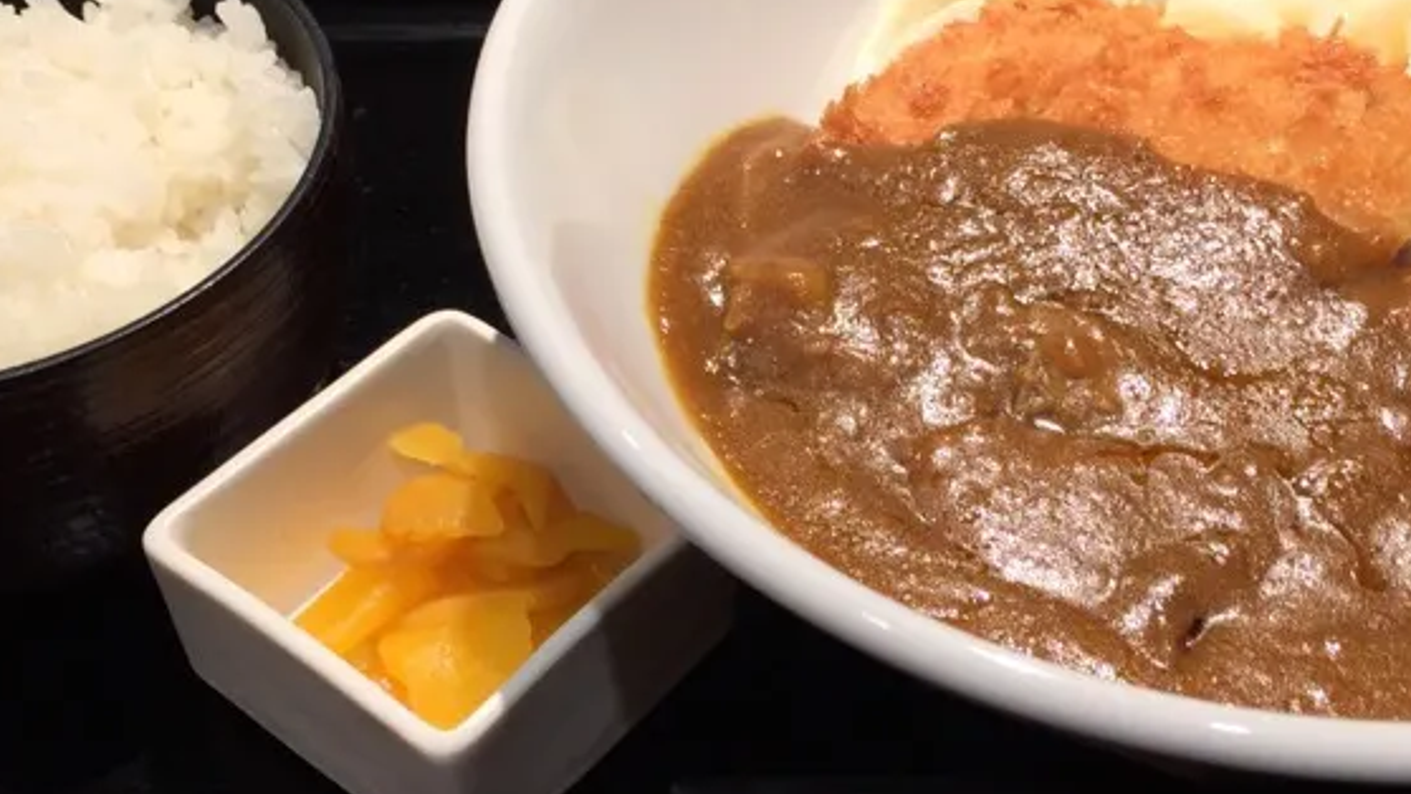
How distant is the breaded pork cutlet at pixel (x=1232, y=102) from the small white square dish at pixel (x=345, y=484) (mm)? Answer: 153 mm.
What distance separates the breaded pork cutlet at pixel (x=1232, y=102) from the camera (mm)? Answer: 392 mm.
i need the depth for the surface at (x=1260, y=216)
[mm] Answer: 372 mm.
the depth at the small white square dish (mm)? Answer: 381 mm.
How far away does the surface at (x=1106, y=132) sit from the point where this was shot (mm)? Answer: 389 mm.
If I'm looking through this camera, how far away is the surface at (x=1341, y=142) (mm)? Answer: 387 mm.
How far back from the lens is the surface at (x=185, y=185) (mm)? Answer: 398 mm.
